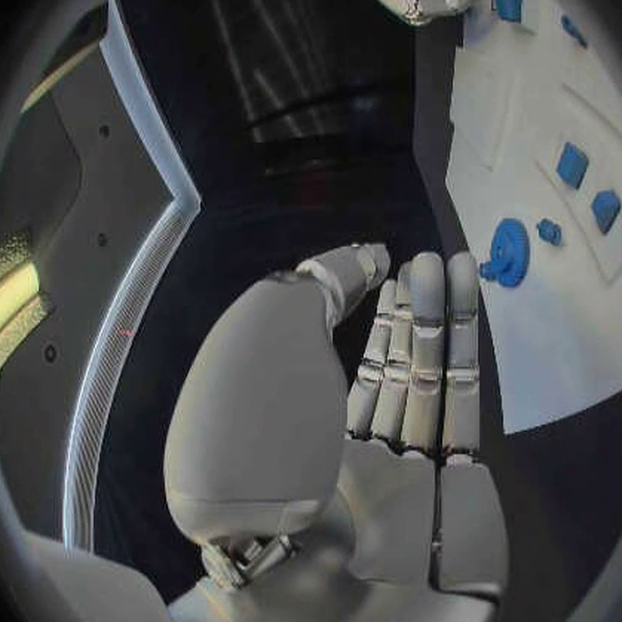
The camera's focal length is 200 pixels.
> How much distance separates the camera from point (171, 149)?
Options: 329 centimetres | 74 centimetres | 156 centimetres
156 centimetres
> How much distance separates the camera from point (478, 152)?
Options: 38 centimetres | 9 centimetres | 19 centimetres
19 centimetres
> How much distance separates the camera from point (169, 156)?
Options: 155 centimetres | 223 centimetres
155 centimetres
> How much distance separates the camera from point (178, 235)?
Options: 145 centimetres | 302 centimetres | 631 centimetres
145 centimetres
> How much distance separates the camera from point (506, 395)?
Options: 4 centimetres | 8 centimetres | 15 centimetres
15 centimetres
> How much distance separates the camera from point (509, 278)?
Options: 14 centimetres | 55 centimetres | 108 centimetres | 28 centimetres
14 centimetres
